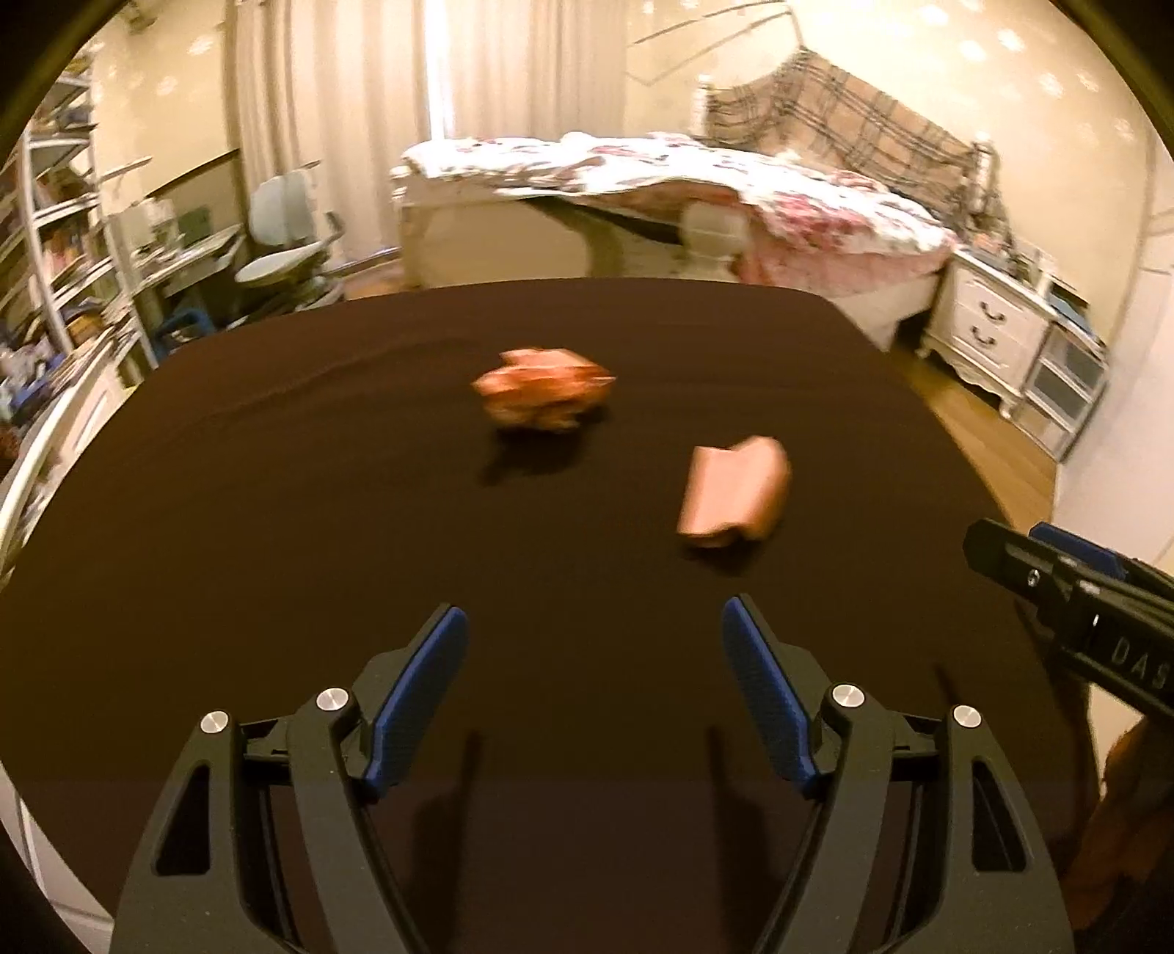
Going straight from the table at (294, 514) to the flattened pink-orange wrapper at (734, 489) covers 8.1 in.
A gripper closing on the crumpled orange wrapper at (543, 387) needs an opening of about 1.5 in.
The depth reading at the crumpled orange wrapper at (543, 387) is 7.8 in.
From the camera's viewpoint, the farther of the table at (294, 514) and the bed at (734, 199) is the bed.
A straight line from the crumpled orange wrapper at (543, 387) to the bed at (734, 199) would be 18.5 in long.
